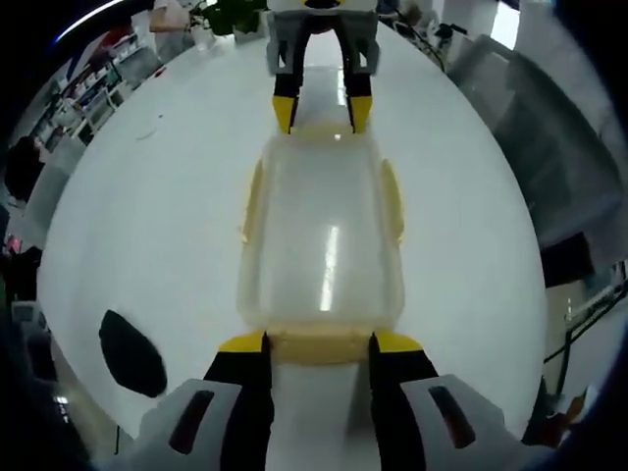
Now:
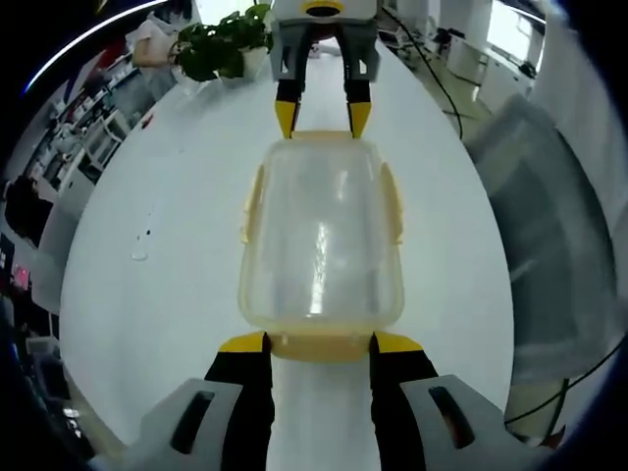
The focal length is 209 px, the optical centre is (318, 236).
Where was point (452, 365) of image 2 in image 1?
[467, 185]
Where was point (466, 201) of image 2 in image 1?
[446, 94]
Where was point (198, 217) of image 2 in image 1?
[215, 94]
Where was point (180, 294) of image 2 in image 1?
[183, 137]
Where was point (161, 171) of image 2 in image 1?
[179, 86]
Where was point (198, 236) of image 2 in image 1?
[213, 102]
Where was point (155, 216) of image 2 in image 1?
[171, 106]
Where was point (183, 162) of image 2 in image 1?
[202, 77]
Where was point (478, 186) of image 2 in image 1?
[457, 92]
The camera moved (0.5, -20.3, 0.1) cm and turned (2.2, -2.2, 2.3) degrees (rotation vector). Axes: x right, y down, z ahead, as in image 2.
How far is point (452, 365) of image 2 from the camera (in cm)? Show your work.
In image 1: (467, 185)
Lens distortion: too large to triangulate
Depth by eye ≈ 16.9 cm
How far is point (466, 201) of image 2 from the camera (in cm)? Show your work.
In image 1: (446, 94)
Lens distortion: too large to triangulate
Depth by eye ≈ 25.8 cm
